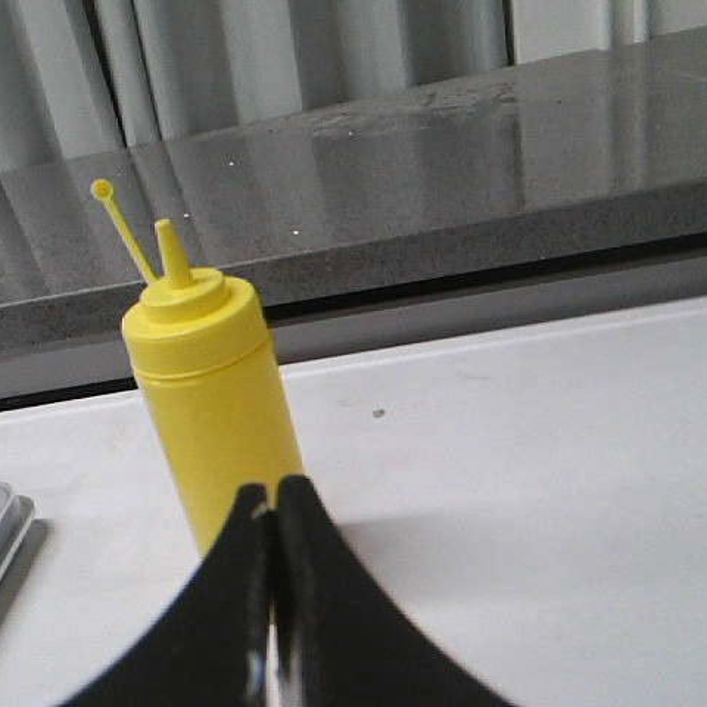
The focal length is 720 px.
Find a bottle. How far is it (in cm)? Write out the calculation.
Location: (198, 338)
Edges: (134, 372), (267, 328)
Apparent size = √((267 - 134)² + (372 - 328)²) = 140 px
Actual size ≈ 6.1 cm
Depth = focal length · actual size / apparent size = 720 · 6.1 / 140 = 31.4 cm
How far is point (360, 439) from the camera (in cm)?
48.5
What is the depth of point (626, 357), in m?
0.50
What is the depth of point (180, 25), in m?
1.08
